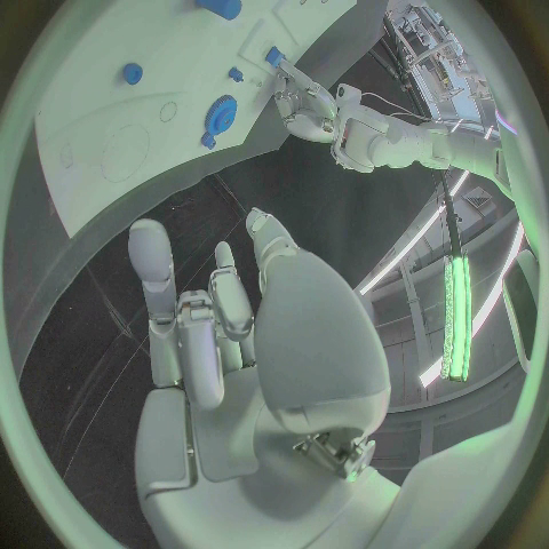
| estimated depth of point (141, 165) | 14.4 cm |
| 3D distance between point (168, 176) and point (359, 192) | 99.2 cm |
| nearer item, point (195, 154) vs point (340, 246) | Point (195, 154) |
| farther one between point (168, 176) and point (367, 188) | Point (367, 188) |
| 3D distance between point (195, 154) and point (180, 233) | 58.7 cm |
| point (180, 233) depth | 72.2 cm |
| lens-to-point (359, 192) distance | 81.7 cm |
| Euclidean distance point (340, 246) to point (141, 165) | 115.7 cm |
